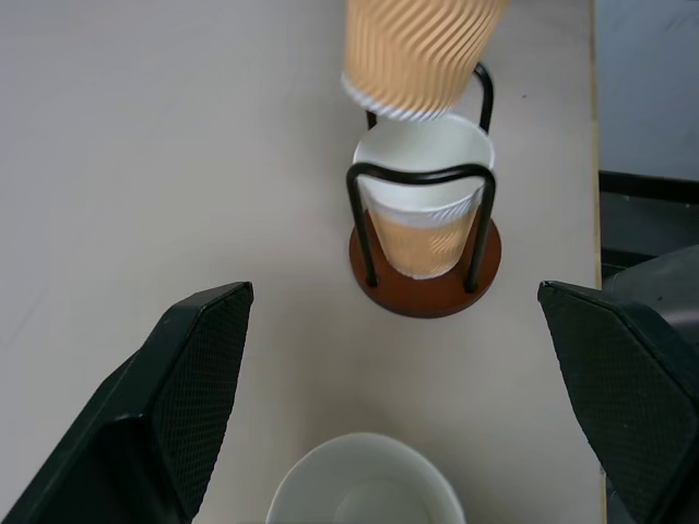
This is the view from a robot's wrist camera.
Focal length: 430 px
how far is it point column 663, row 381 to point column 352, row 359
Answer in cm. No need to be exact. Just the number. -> 22
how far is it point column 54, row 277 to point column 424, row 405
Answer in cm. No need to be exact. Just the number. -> 30
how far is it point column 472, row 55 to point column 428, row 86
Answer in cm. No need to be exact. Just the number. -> 2
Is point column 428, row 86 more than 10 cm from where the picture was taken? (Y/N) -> Y
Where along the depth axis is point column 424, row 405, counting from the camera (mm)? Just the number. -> 253
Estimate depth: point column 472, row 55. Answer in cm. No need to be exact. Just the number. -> 16
